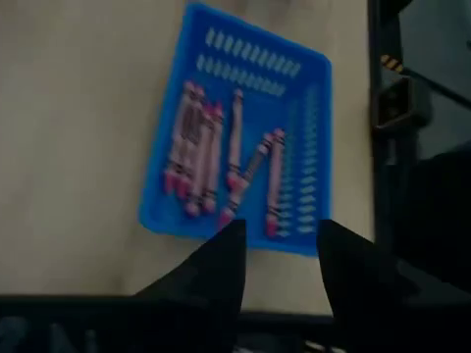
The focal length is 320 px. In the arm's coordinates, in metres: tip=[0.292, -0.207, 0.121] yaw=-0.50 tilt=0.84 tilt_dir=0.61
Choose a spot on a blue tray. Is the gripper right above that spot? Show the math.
Blue tray: pixel (232, 57)
Spot straight below the gripper: (189, 270)
Gap right in the picture ~ 0.011 m
Gap up in the picture ~ 0.154 m
Picture right, in the arm's axes = (cos(yaw), sin(yaw)) = (cos(-0.50), sin(-0.50)) = (0.878, -0.479)
Picture up, in the arm's axes = (-sin(yaw), cos(yaw)) = (0.479, 0.878)
Move = gap right * picture right + gap up * picture up = 0.011 * (0.878, -0.479) + 0.154 * (0.479, 0.878) = (0.083, 0.130) m
Target = tip + move = (0.292, -0.207) + (0.083, 0.130) = (0.375, -0.077) m
Distance to move = sqrt(0.083**2 + 0.130**2) = 0.154 m
Lined up (within 0.02 m)? 0.154 >= 0.02, so no
